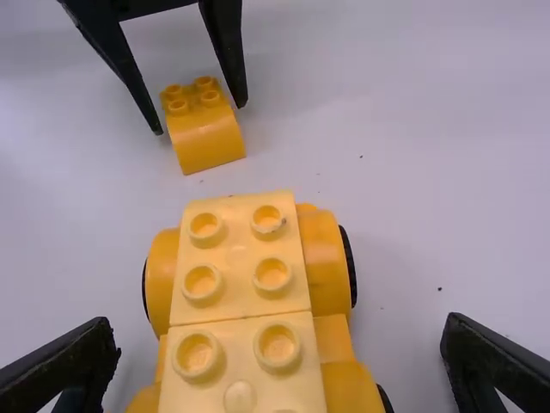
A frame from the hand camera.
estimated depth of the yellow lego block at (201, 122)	0.16 meters.
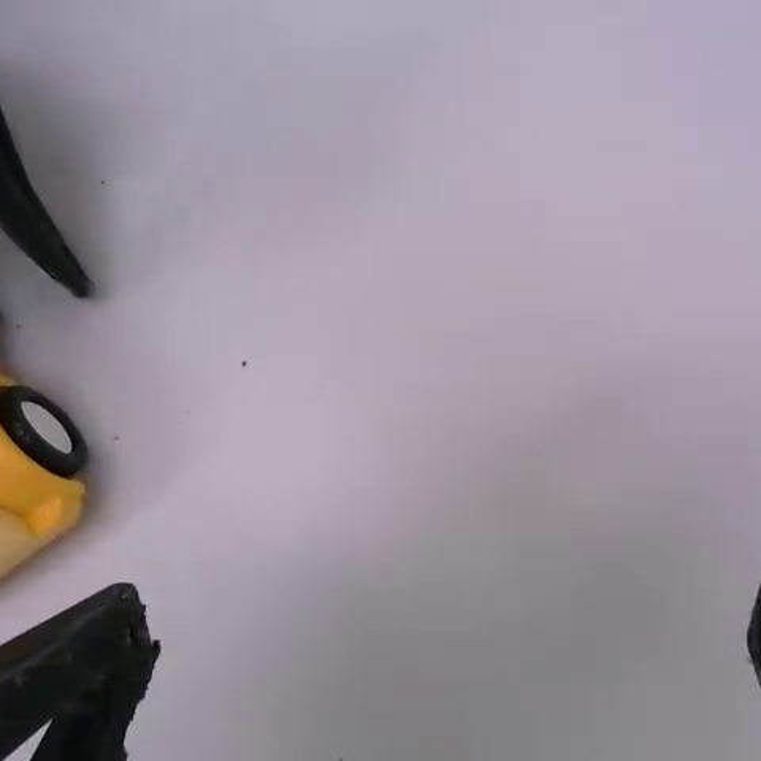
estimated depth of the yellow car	0.14 meters.
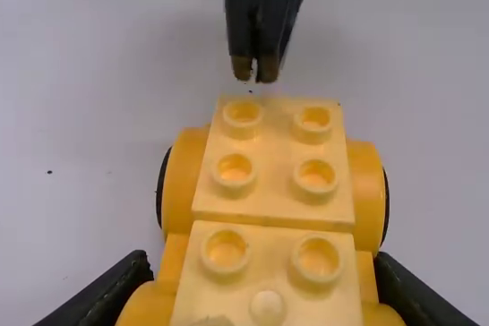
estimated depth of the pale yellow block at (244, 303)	0.06 meters.
